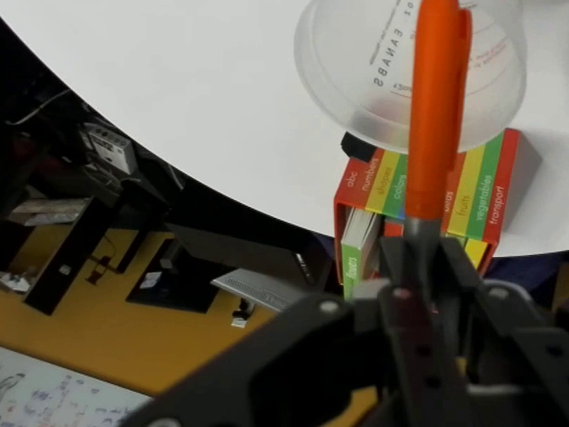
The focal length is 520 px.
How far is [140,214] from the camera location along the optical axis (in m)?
2.887

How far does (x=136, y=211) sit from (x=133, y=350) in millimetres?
761

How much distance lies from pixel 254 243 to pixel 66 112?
1.152m

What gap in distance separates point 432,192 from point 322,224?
17.10 inches

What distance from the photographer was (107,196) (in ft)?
9.313

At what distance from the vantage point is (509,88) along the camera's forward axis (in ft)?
0.656

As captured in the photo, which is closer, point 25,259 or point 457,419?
point 457,419

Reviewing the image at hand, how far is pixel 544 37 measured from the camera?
28.7 centimetres

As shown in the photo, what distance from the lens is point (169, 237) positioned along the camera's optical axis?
8.914 feet

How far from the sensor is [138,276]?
279.6 centimetres

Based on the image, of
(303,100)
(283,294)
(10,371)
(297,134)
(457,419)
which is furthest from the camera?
(10,371)

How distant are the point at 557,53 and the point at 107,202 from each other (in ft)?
9.274

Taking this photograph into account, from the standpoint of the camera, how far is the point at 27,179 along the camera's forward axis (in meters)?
2.014

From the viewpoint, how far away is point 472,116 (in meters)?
0.229

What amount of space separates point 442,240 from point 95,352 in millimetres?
2761

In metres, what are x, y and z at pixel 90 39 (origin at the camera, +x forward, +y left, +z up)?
(0.454, 0.164, 0.148)

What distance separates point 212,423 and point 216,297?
242.5cm

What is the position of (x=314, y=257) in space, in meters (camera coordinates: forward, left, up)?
(1.545, -0.092, -0.131)

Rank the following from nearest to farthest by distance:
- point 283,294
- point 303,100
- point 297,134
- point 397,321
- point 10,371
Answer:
point 397,321 → point 303,100 → point 297,134 → point 283,294 → point 10,371

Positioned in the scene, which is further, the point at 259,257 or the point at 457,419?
the point at 259,257

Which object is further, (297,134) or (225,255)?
(225,255)

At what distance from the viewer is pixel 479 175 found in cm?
33.4

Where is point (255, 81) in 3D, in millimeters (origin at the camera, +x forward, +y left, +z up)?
(418, 23, 106)
